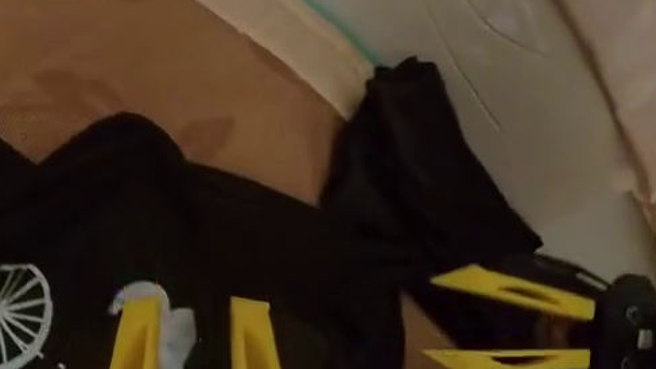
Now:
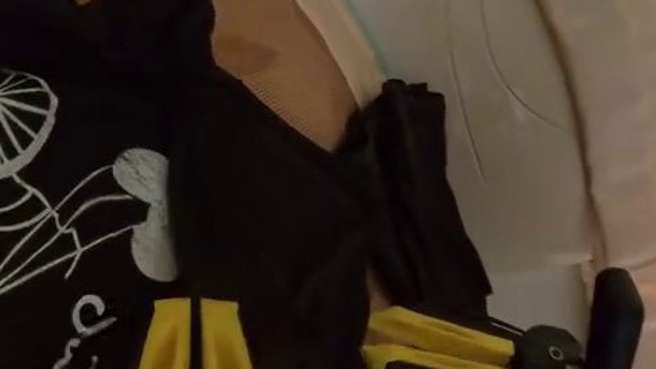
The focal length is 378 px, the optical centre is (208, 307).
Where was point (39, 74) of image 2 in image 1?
[28, 261]
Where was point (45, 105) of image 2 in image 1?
[41, 296]
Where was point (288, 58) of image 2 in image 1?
[252, 112]
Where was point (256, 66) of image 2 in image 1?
[217, 144]
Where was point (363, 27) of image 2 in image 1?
[332, 20]
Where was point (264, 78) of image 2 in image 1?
[231, 151]
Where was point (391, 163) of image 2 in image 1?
[387, 173]
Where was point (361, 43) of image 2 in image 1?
[334, 41]
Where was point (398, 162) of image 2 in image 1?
[394, 169]
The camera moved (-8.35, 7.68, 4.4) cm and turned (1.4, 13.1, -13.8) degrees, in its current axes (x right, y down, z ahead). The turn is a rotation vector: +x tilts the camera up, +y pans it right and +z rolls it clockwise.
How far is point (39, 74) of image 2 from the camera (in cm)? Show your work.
Same point in image 1: (28, 261)
Lens distortion: too large to triangulate
Estimated depth ≈ 19.4 cm
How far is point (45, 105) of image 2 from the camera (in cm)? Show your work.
Same point in image 1: (41, 296)
Lens distortion: too large to triangulate
Estimated depth ≈ 19.5 cm
